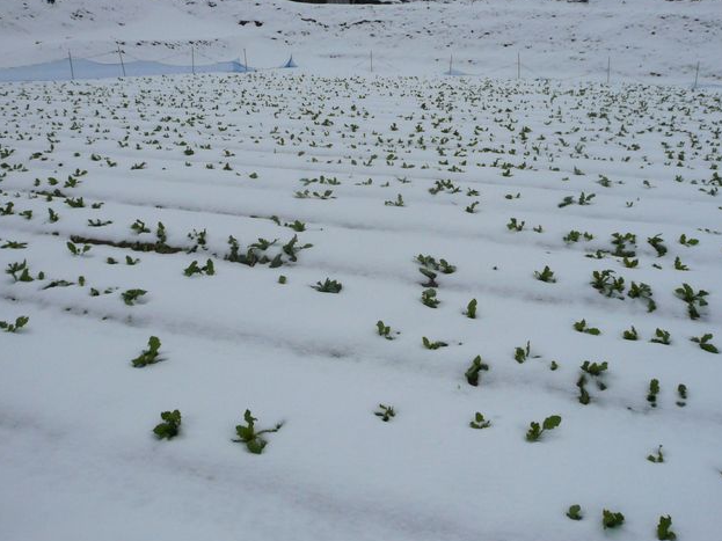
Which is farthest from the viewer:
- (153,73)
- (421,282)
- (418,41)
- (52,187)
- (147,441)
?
(418,41)

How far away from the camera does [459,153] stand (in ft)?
33.1

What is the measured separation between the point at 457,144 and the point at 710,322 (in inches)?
294

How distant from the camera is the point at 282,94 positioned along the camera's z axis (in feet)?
62.6

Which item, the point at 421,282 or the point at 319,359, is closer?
the point at 319,359

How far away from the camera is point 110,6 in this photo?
38771 millimetres

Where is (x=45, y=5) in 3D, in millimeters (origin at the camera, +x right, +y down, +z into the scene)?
(-22516, -18954, 36893)

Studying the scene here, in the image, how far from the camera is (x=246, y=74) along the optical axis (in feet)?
87.4

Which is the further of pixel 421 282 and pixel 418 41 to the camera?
pixel 418 41

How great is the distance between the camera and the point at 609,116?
15294mm

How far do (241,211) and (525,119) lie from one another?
10563 millimetres

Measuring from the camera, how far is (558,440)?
119 inches

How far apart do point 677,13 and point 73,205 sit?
44.9 metres

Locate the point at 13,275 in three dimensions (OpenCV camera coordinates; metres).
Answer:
(-3.35, 0.04, 4.95)

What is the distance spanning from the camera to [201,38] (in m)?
35.6

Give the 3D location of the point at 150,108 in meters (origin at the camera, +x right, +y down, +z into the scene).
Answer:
(-6.40, -4.92, 15.62)

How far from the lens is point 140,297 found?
4.58 m

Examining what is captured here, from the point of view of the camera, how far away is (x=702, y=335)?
412 cm

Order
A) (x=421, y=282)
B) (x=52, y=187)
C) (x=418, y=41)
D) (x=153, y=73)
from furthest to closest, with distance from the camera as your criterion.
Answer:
(x=418, y=41) → (x=153, y=73) → (x=52, y=187) → (x=421, y=282)

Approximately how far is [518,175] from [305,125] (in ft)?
20.6

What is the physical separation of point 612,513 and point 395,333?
6.46 ft

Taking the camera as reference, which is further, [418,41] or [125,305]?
[418,41]

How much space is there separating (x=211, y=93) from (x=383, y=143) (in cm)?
1071
